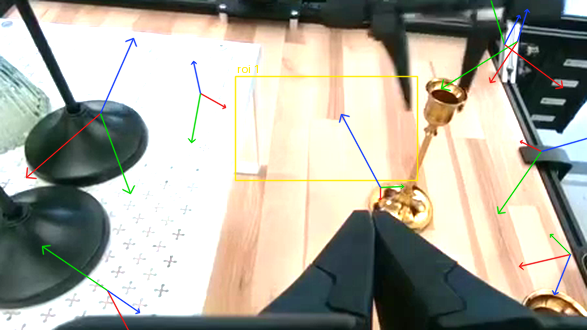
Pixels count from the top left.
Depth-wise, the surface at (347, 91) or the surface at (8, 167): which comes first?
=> the surface at (8, 167)
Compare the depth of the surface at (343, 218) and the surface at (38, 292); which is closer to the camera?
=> the surface at (38, 292)
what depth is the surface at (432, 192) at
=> ~19.3 inches
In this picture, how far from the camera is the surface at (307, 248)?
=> ~17.1 inches
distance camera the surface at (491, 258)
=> ~17.0 inches
